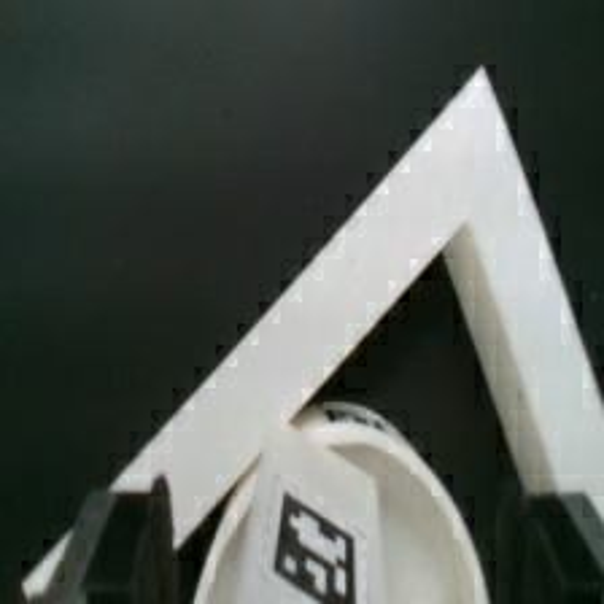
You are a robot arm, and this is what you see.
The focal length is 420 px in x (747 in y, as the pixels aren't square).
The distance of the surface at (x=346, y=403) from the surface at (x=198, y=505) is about 0.060 metres.
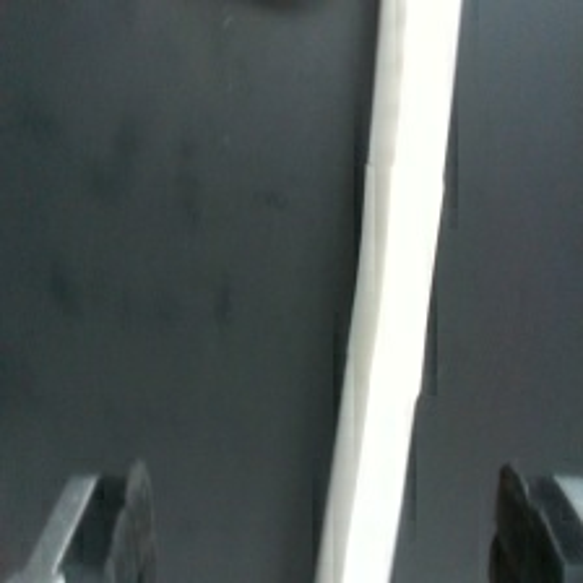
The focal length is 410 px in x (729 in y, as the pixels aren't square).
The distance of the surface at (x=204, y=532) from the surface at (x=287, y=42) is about 0.131 metres.
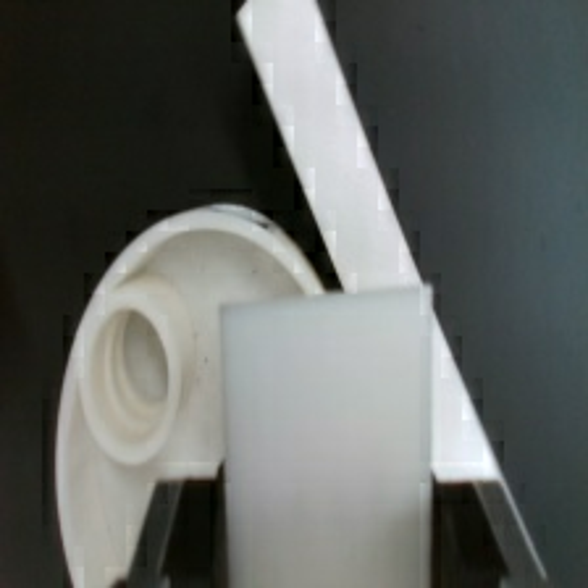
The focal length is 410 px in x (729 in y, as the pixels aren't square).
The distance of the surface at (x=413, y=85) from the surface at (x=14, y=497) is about 0.187 metres.
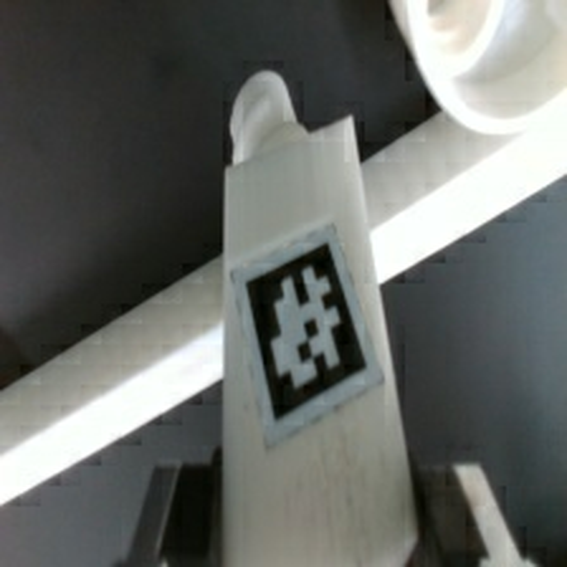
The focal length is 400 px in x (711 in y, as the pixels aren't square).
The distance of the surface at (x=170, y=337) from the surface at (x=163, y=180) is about 0.043 metres.
